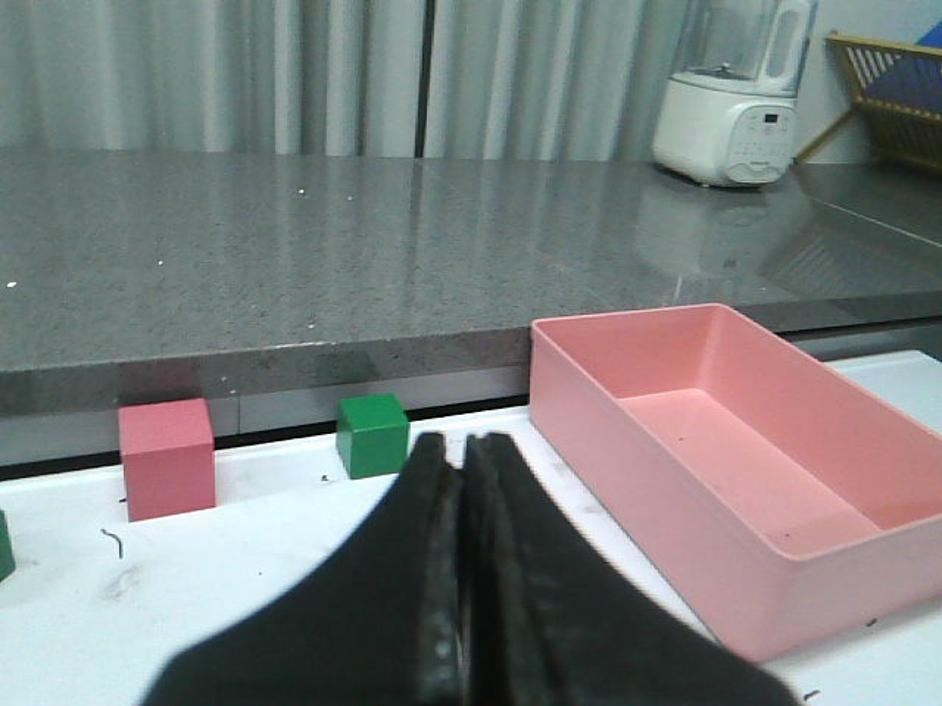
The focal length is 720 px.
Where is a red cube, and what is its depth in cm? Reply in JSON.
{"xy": [168, 462], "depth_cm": 50.8}
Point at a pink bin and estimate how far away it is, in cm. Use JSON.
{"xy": [773, 486], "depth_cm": 64.8}
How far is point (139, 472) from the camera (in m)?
0.503
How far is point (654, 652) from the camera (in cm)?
6.3
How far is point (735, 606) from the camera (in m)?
0.461
